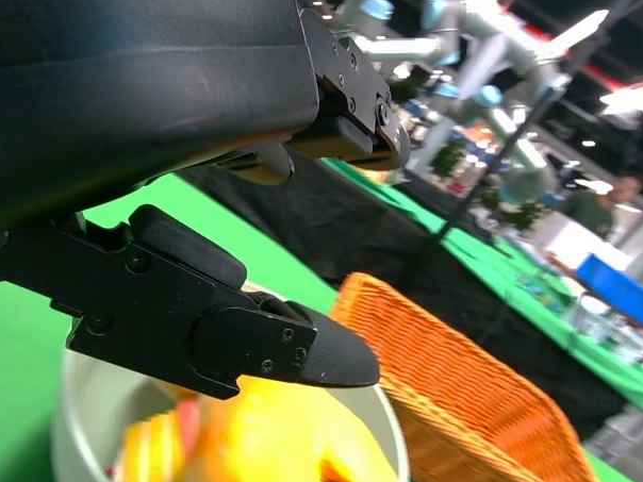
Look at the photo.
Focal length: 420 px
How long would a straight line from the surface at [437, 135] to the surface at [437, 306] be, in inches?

~34.3in

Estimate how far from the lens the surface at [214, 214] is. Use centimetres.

~61.2cm

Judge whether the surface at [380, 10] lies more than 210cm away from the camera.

no

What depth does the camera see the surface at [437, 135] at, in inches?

~66.1in

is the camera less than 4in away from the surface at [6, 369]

no

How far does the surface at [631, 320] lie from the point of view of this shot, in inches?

~40.8in

